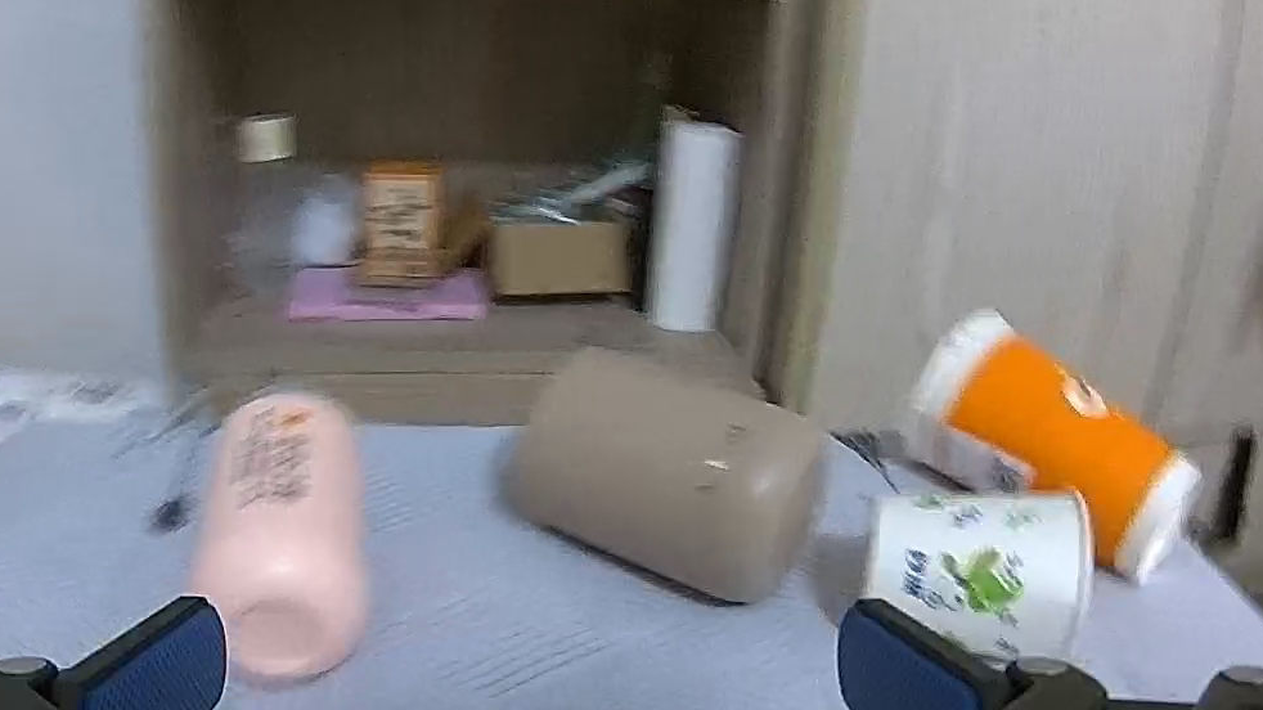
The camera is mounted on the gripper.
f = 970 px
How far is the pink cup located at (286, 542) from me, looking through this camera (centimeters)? 28.8
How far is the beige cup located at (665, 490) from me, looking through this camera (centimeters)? 33.7
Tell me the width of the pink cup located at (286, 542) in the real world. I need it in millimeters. 55
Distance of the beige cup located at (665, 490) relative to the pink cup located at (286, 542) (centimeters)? 13.3
